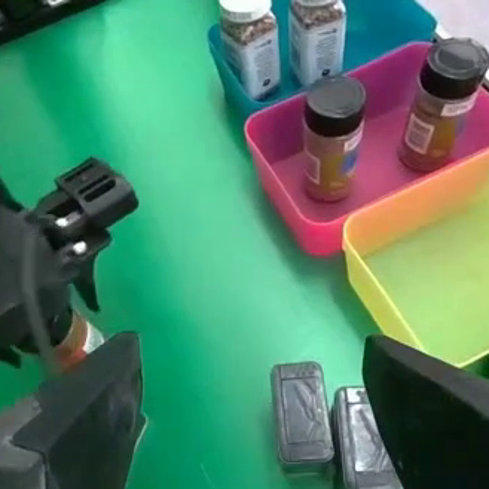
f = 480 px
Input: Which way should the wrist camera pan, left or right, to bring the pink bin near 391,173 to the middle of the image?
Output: right
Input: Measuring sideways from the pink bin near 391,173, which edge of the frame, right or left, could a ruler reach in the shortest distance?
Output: right
